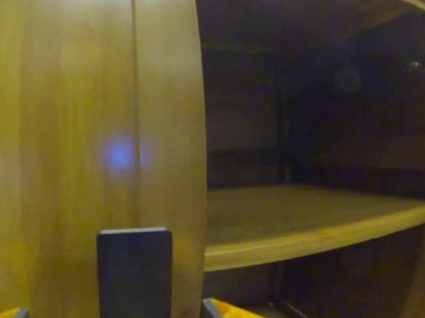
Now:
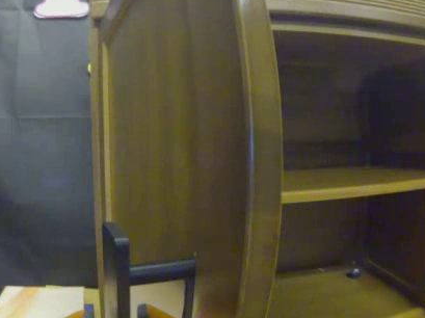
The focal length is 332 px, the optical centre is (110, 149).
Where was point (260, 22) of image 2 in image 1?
moved
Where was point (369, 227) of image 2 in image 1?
[286, 262]
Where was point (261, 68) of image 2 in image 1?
moved
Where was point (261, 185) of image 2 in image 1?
moved
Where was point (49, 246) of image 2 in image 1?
out of view
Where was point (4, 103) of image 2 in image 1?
out of view
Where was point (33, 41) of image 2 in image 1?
out of view
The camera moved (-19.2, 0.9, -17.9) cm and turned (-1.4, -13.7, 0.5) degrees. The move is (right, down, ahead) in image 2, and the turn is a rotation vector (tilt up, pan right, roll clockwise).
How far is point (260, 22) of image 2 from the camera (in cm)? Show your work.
Same point in image 1: it moved, so can't triangulate
Depth ≈ 10.4 cm
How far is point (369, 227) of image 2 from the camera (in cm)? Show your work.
Same point in image 1: (286, 262)
Lens distortion: too large to triangulate
Depth ≈ 62.3 cm
